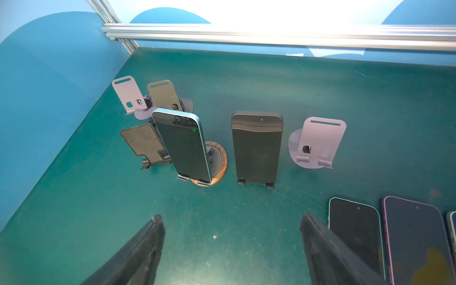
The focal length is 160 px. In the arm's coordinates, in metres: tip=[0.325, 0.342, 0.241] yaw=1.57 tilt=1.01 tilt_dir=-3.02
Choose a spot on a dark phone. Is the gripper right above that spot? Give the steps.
Dark phone: at (257, 129)
Where the gripper would land: (251, 228)
Offset right in the image ≈ 0.025 m
Offset up in the image ≈ 0.110 m
Image right, in the arm's axes = (cos(yaw), sin(yaw)) = (cos(1.57), sin(1.57)) = (0.001, 1.000)
Image up, in the arm's axes = (-sin(yaw), cos(yaw)) = (-1.000, 0.001)
Move = offset right × image right + offset up × image up = 0.025 × (0.001, 1.000) + 0.110 × (-1.000, 0.001) = (-0.110, 0.025) m
New position = tip + move = (0.325, 0.342) + (-0.110, 0.025) = (0.215, 0.367) m
Distance to move = √((-0.110)² + 0.025²) = 0.113 m
Lined up (within 0.02 m)? 0.113 ≥ 0.02, so no
